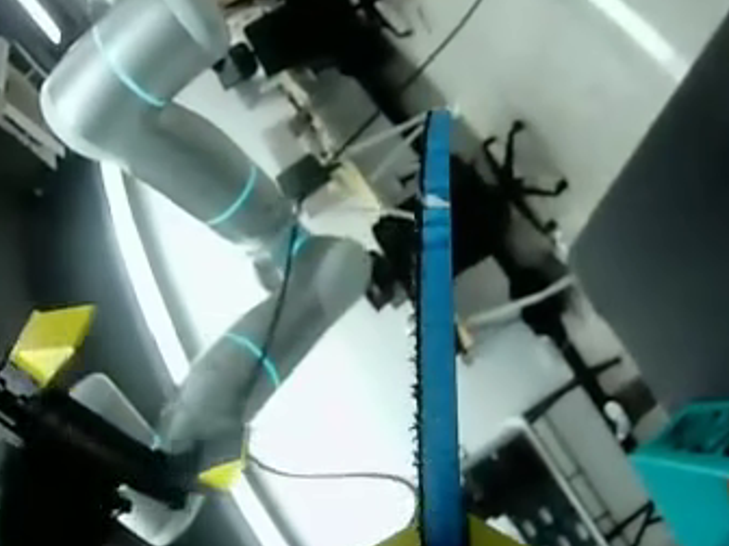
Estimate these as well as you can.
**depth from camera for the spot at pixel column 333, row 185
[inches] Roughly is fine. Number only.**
138

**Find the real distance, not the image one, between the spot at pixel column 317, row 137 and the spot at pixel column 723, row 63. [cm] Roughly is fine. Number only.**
327

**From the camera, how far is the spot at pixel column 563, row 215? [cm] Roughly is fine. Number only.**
226

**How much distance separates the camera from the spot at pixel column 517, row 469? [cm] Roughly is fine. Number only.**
242

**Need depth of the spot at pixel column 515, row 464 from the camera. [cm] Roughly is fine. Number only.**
243

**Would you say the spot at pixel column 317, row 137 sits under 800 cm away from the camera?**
yes

